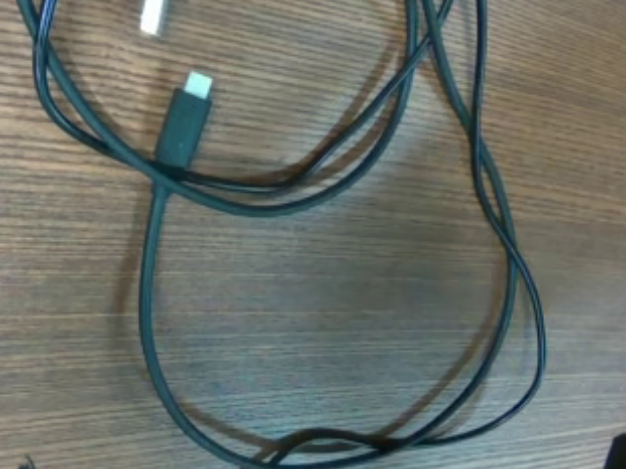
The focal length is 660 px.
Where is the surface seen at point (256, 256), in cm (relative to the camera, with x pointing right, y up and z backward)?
(-2.0, -0.8, -23.5)

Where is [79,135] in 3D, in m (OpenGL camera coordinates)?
(-0.070, 0.030, -0.194)

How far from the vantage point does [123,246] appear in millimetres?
211

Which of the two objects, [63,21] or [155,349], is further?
[155,349]

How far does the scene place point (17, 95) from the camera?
183 mm

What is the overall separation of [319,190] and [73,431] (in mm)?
120

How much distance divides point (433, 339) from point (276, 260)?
0.091 meters

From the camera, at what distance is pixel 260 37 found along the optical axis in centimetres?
21.4

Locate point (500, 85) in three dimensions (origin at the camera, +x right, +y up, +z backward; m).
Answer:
(0.077, 0.061, -0.270)

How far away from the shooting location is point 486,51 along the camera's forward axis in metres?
0.261

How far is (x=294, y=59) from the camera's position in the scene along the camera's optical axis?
22.2cm

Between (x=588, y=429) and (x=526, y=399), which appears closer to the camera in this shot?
(x=526, y=399)

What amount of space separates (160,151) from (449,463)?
213mm

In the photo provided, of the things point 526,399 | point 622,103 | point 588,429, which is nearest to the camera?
point 622,103

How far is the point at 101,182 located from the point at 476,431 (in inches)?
8.58

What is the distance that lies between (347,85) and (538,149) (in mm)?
105

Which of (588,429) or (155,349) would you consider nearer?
(155,349)

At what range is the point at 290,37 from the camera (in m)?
0.219

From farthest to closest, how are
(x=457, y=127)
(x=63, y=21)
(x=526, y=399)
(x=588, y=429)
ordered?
(x=588, y=429)
(x=526, y=399)
(x=457, y=127)
(x=63, y=21)

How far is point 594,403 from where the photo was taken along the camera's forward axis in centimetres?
36.5

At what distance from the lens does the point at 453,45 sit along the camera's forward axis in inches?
9.96

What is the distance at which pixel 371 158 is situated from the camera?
244 millimetres

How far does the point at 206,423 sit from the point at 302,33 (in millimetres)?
146
